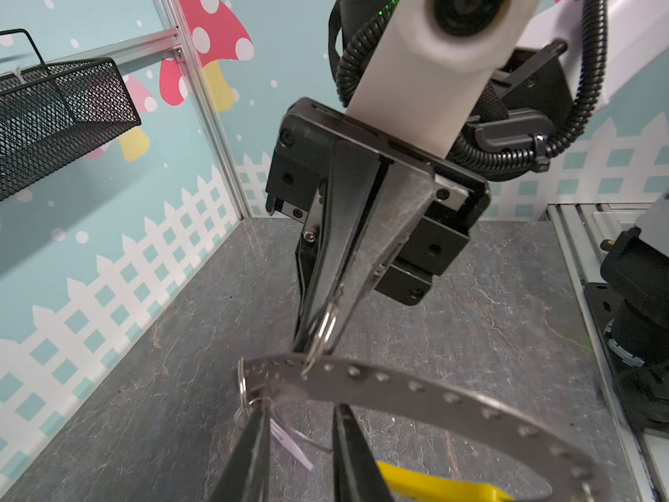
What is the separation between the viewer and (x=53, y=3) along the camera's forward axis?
0.438 meters

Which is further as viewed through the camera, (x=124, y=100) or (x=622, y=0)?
(x=124, y=100)

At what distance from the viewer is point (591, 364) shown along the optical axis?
1.370 ft

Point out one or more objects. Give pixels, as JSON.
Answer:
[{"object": "keyring", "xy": [426, 396]}, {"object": "lilac tag", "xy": [289, 440]}, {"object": "yellow segment", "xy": [450, 496]}, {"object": "small split ring", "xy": [322, 326]}]

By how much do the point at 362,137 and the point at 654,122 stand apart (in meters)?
0.653

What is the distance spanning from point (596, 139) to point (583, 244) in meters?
0.169

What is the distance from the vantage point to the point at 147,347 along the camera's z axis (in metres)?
0.550

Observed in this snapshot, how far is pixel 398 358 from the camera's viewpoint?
0.461m

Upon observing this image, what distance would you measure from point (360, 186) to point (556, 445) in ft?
0.299

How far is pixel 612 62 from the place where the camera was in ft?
0.695

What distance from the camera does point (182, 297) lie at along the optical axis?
0.643 meters

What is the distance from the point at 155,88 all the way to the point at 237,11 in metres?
0.225

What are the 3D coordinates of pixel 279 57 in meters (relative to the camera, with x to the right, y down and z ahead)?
(-0.118, -0.377, 0.635)

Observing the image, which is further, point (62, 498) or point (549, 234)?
point (549, 234)

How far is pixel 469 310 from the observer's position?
0.505 meters

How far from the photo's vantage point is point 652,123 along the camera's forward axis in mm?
552

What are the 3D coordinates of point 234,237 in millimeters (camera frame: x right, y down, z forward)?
(-266, -34, 793)

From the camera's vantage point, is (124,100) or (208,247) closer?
(124,100)
